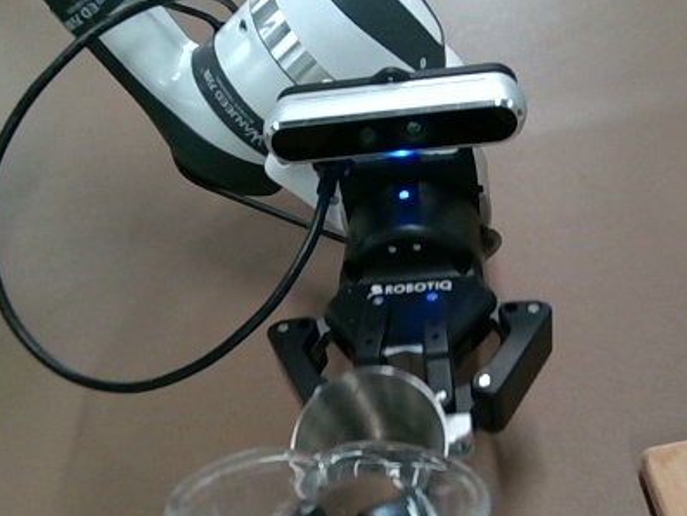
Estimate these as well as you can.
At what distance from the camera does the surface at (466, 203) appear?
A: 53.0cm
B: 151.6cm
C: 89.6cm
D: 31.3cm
D: 31.3cm
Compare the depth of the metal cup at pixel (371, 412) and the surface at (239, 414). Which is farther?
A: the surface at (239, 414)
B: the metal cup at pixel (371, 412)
A: the surface at (239, 414)
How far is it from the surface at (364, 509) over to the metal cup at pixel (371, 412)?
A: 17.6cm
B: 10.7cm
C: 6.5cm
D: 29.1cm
B: 10.7cm
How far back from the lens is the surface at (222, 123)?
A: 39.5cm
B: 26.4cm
A: 39.5cm
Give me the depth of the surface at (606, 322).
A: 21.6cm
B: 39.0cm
B: 39.0cm
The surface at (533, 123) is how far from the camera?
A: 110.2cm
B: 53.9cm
B: 53.9cm
